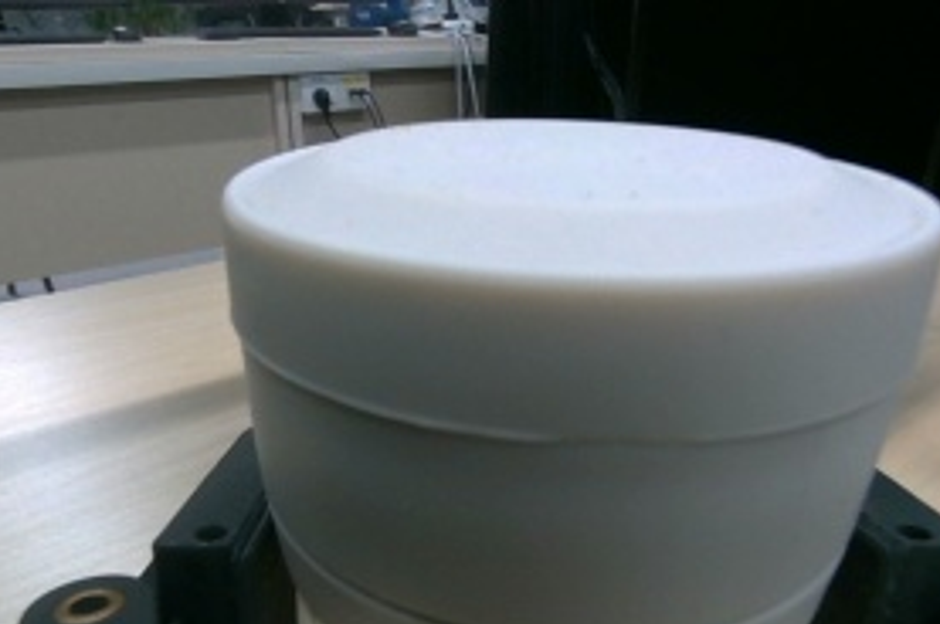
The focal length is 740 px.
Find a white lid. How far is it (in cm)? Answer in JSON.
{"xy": [575, 340], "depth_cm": 4.3}
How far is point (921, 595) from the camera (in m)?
0.068
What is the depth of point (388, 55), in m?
1.705
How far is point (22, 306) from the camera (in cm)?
44.4
